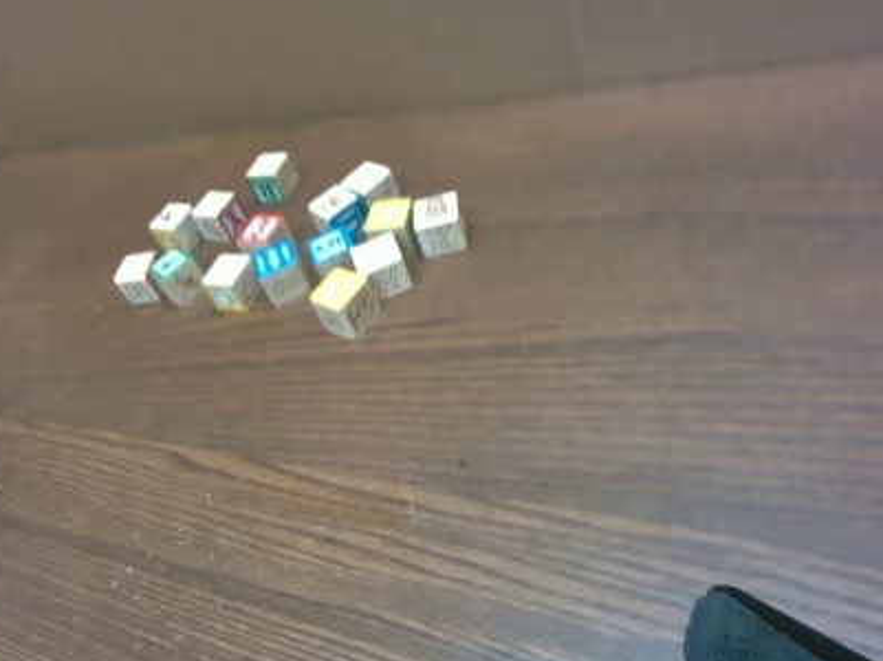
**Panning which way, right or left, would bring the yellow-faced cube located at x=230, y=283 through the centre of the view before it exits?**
Left

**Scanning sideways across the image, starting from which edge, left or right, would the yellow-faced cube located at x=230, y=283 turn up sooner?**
Left

